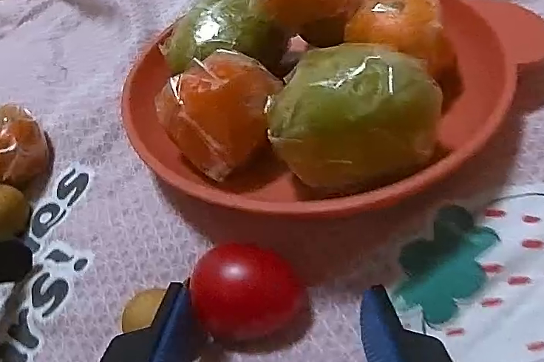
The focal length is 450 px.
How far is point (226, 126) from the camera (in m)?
0.142
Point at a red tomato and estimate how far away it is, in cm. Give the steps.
Position in the image: (248, 301)
Opposite edges: (238, 244), (258, 339)
Apparent span = √((258 − 238)² + (339 − 244)²) = 97 px
True span ≈ 2.8 cm
Depth = focal length × true span / apparent span = 450 × 2.8 / 97 = 13.0 cm
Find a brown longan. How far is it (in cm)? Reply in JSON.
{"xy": [2, 210], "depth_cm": 17.1}
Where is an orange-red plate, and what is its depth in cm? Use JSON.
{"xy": [485, 135], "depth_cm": 11.1}
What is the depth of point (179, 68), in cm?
17.4
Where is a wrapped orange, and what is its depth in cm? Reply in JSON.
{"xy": [9, 144], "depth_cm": 17.8}
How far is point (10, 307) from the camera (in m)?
0.154
